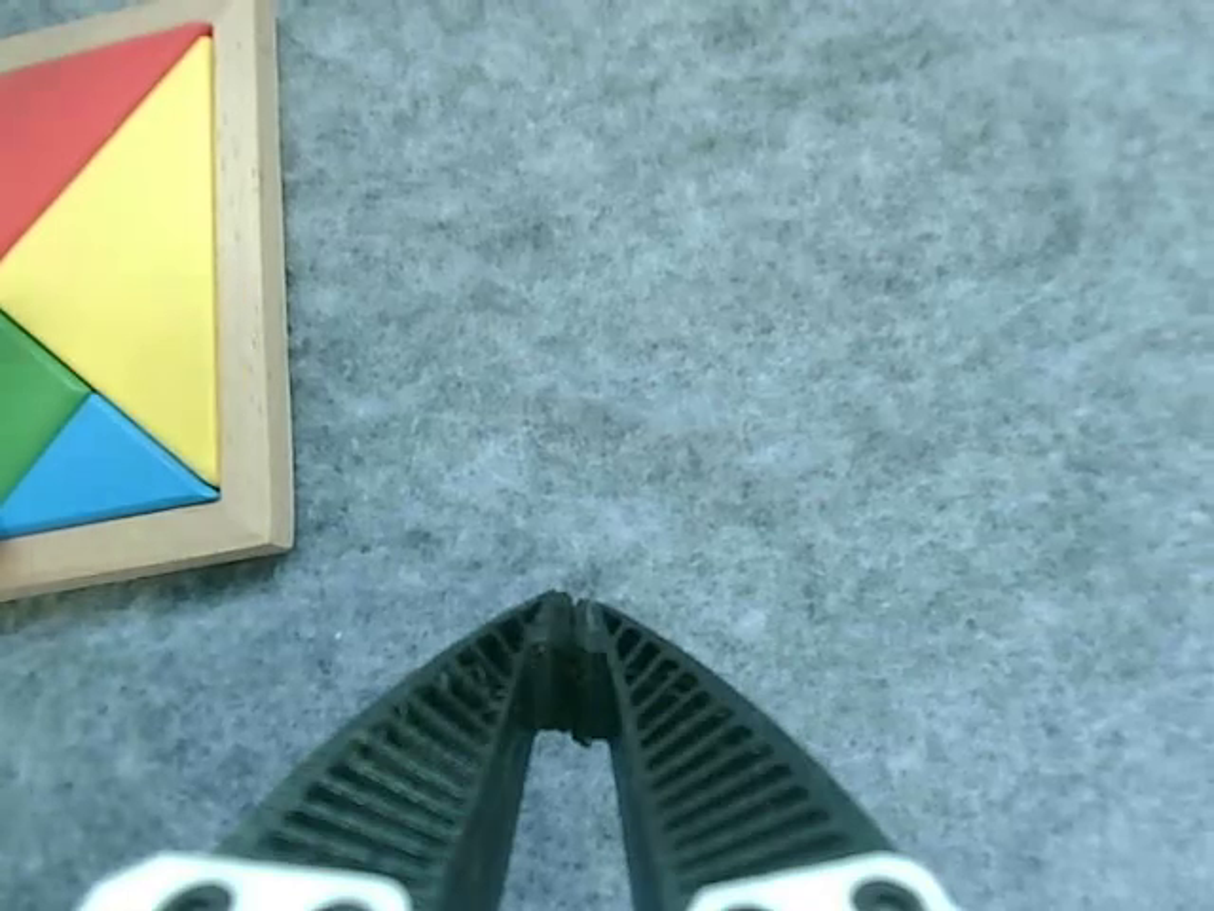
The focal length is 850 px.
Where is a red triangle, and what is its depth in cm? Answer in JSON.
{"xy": [65, 105], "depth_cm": 17.4}
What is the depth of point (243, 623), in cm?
15.3
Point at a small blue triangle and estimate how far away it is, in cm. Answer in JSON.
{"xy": [103, 469], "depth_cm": 15.4}
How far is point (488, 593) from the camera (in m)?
0.148
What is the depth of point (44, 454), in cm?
15.6
